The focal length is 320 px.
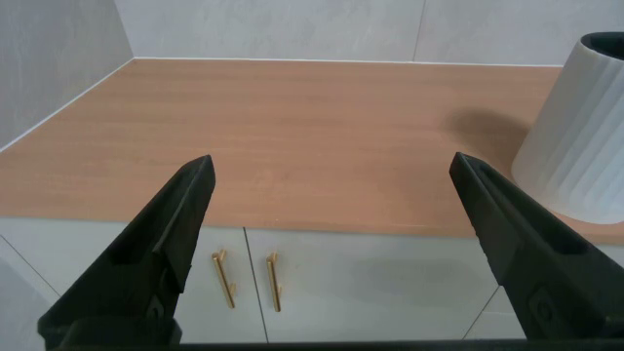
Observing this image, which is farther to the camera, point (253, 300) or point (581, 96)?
point (253, 300)

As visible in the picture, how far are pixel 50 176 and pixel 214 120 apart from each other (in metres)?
0.285

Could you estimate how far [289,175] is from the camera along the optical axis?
0.502 metres

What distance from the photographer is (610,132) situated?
1.178 ft

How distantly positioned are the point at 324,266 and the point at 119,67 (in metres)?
0.786

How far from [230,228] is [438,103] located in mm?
526

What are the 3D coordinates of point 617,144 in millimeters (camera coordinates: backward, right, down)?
(-361, 352, -39)

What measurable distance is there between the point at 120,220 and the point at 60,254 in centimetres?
18.0

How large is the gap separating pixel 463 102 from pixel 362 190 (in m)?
0.395

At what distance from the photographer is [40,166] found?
0.524 metres

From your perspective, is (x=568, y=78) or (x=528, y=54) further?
(x=528, y=54)

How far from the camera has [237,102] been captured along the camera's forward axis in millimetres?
692

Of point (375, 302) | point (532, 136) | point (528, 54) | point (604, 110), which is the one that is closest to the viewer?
point (604, 110)

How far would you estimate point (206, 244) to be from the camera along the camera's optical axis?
462mm

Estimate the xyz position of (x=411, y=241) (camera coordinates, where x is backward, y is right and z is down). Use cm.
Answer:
(-43.2, 13.6, 8.5)

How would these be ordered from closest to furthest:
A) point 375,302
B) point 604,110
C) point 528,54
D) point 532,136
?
point 604,110 < point 532,136 < point 375,302 < point 528,54

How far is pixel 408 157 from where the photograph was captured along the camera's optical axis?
0.541m

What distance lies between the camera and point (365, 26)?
83.1 centimetres

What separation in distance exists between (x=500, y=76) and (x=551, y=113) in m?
0.484

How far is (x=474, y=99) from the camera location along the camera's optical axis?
2.337 ft

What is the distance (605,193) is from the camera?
397mm

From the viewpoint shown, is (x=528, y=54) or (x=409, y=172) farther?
(x=528, y=54)

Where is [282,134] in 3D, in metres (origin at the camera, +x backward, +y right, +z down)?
(-0.593, -0.056, -0.084)
